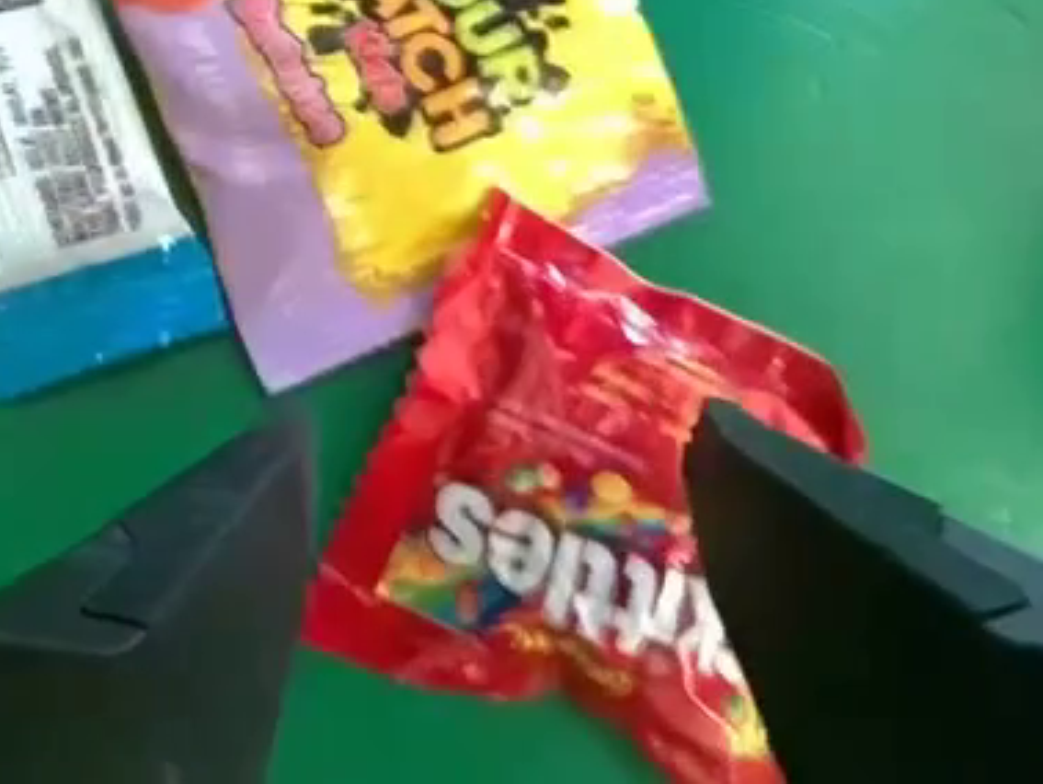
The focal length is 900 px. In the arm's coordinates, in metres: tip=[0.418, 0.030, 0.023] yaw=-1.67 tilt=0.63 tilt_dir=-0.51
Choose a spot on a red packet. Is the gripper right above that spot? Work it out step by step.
Red packet: pixel (506, 586)
Going straight down, the gripper lands at: (454, 451)
Error right in the image ≈ 0.008 m
Error up in the image ≈ -0.019 m
Image right, in the arm's axes = (cos(yaw), sin(yaw)) = (cos(-1.67), sin(-1.67)) = (-0.099, -0.995)
Image up, in the arm's axes = (-sin(yaw), cos(yaw)) = (0.995, -0.099)
Move = error right · image right + error up · image up = 0.008 · (-0.099, -0.995) + (-0.019) · (0.995, -0.099) = (-0.020, -0.006) m
Target = tip + move = (0.418, 0.030) + (-0.020, -0.006) = (0.398, 0.024) m
Length of the move = √((-0.020)² + (-0.006)²) = 0.021 m
Lined up (within 0.02 m)? 0.021 ≥ 0.02, so no
